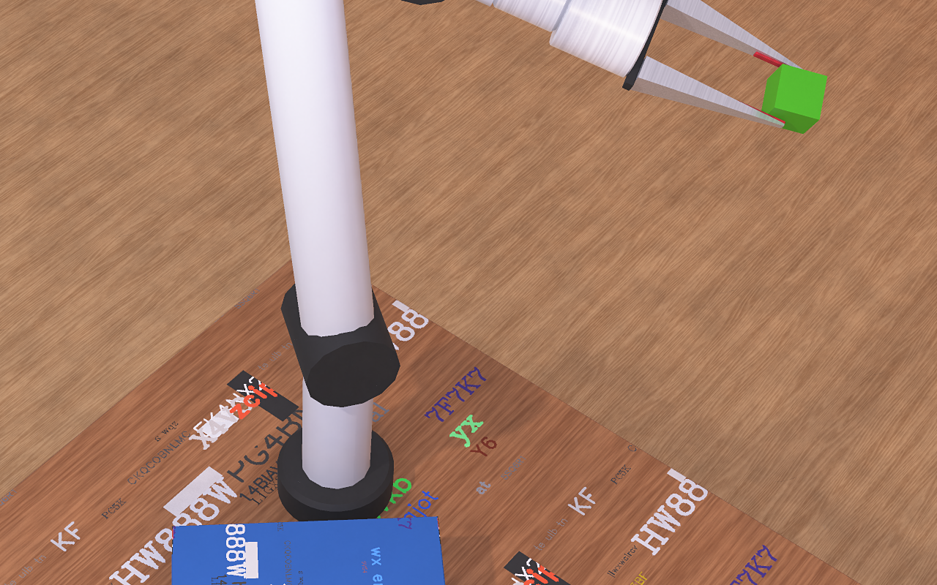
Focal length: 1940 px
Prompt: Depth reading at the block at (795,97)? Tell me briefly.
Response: Maybe 1.41 metres.

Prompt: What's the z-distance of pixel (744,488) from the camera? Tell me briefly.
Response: Its depth is about 2.46 metres.

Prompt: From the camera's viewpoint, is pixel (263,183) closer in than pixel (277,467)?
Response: No.

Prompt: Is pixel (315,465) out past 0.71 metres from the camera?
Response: Yes.

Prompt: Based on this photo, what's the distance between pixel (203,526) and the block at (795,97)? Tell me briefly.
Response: Just about 0.55 metres.

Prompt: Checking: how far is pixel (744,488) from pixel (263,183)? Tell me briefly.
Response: Looks like 0.82 metres.

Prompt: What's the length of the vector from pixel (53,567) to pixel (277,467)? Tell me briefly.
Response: That's roughly 0.19 metres.

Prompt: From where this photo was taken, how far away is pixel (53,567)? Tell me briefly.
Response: Its depth is about 1.53 metres.

